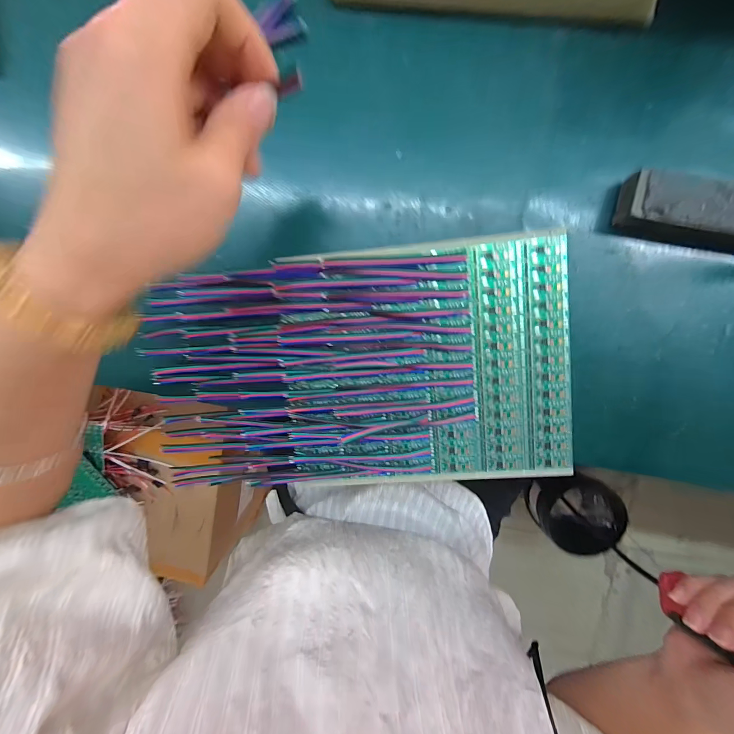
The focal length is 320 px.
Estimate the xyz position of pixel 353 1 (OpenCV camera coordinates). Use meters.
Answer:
(-0.009, -0.229, 0.201)

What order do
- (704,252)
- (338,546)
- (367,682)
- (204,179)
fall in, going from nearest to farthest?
(204,179) < (367,682) < (704,252) < (338,546)

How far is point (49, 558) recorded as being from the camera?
6.77 inches

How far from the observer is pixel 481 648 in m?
0.229

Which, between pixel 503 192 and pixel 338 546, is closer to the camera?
pixel 503 192

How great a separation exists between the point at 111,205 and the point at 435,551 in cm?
32.8

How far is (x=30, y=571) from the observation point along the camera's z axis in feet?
0.540

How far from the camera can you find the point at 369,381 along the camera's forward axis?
0.754 feet

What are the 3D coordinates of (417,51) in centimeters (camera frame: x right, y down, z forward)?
(3.2, -20.3, 20.7)

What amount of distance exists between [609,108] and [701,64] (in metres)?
0.060

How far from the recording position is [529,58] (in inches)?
7.84

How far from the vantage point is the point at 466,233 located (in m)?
0.214

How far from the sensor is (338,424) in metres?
0.234

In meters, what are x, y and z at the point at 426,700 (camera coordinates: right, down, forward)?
(0.033, 0.185, 0.178)

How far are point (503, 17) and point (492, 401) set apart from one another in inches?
9.52

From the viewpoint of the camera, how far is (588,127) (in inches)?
8.28

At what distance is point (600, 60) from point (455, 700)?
0.405 meters

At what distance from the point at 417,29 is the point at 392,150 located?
0.238ft

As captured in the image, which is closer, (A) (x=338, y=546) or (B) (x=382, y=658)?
(B) (x=382, y=658)

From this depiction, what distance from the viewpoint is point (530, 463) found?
226 millimetres

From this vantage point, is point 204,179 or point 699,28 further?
point 699,28

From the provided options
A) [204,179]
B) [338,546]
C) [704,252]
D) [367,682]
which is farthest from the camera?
[338,546]

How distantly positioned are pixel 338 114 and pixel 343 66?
0.030m
